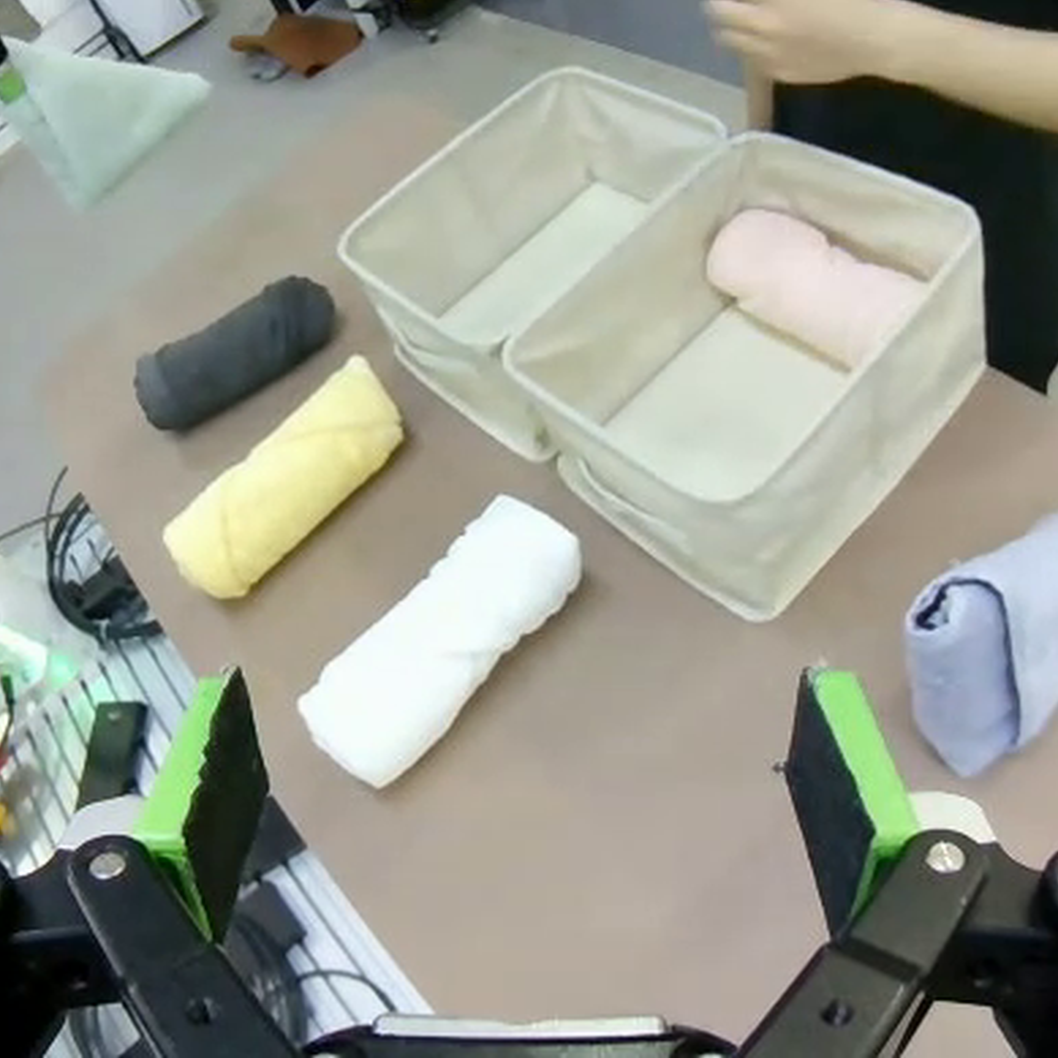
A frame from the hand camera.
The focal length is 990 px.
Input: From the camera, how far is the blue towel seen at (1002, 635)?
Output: Approximately 43.5 cm
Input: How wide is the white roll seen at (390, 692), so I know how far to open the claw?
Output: Approximately 7.5 cm
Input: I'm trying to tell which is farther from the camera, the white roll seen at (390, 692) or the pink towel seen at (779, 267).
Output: The pink towel
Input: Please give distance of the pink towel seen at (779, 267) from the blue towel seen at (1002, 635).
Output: Approximately 35.9 cm
